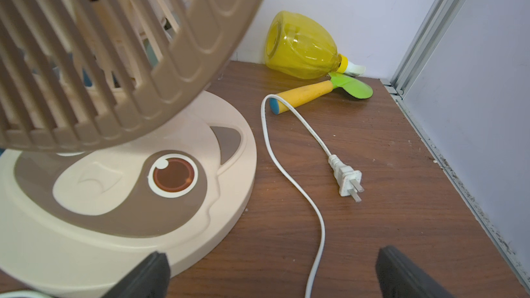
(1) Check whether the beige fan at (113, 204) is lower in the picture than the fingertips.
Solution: Nope.
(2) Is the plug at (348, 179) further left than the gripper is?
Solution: nope
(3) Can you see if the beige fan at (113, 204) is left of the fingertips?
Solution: yep
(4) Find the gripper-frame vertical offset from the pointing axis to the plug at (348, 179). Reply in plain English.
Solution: For the arm to point straight at the plug at (348, 179), its up/down shift in gripper coordinates is 1.7 inches down.
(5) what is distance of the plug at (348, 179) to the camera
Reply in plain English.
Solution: Measured from the camera, the plug at (348, 179) is 8.5 inches away.
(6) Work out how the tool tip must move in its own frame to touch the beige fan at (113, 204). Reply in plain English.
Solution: Using the gripper's own axes, the move from the fingertips to the beige fan at (113, 204) is 4.3 inches to the left, 0.9 inches down and 2.3 inches forward.
